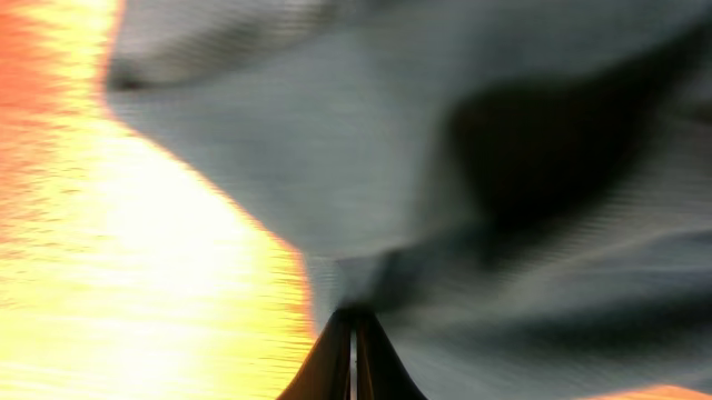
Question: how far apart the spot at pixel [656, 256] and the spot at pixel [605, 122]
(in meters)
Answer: about 0.045 m

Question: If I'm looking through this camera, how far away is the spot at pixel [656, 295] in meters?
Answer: about 0.108 m

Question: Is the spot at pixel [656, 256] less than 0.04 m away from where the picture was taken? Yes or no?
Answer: no

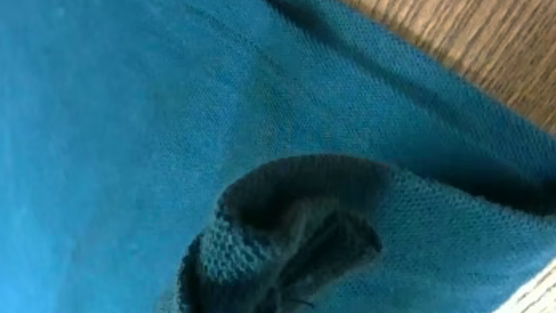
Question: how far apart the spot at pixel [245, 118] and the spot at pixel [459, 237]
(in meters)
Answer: about 0.078 m

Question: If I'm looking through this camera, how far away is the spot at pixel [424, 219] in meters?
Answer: about 0.147 m

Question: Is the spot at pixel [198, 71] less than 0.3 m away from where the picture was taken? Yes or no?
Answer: yes

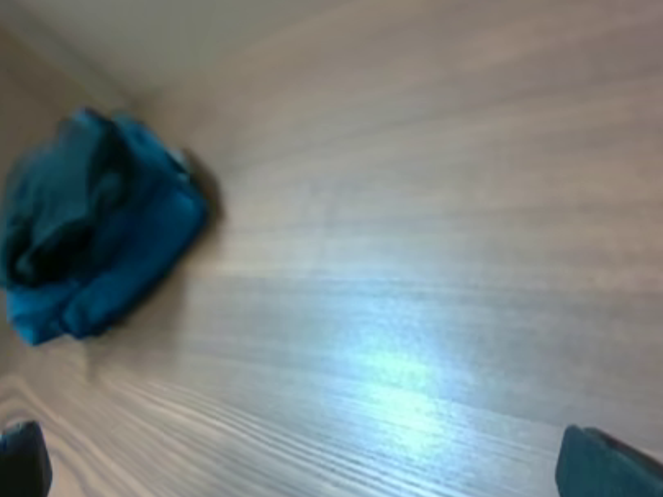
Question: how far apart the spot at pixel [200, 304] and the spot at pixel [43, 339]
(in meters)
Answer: about 0.202 m

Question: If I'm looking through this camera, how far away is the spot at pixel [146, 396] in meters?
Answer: about 0.517 m

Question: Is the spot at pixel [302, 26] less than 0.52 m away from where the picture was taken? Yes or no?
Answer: no

